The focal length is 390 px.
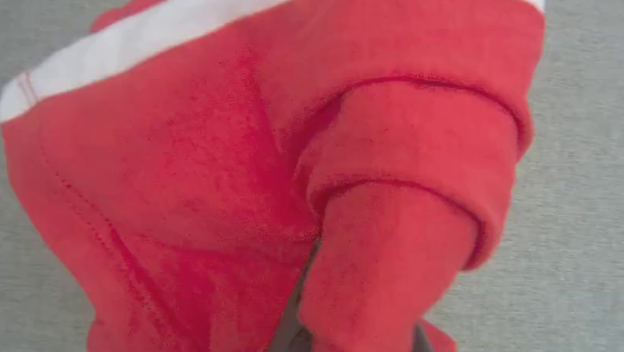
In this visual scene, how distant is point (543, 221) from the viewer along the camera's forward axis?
0.567ft

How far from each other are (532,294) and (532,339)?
20 mm

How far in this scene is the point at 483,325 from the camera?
6.30 inches

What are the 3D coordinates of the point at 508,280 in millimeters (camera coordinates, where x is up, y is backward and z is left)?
(-47, -165, -88)

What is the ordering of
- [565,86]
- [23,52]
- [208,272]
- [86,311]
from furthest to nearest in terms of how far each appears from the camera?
[565,86] → [23,52] → [86,311] → [208,272]

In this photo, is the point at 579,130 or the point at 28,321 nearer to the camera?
the point at 28,321

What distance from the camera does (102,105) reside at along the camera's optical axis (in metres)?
0.12

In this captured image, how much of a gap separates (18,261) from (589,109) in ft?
0.87

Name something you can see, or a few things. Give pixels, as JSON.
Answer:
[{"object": "red fabric", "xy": [208, 163]}]

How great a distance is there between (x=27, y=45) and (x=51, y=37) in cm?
1.0

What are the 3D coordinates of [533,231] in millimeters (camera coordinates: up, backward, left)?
(-26, -171, -103)

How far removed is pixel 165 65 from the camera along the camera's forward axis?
0.12 metres

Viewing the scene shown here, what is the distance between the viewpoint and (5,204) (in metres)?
0.15

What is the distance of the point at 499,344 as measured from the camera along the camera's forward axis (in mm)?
159

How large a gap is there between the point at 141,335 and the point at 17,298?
0.201 feet

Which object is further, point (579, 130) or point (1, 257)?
point (579, 130)

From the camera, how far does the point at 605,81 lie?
0.19 m

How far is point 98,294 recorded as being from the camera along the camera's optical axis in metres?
0.13
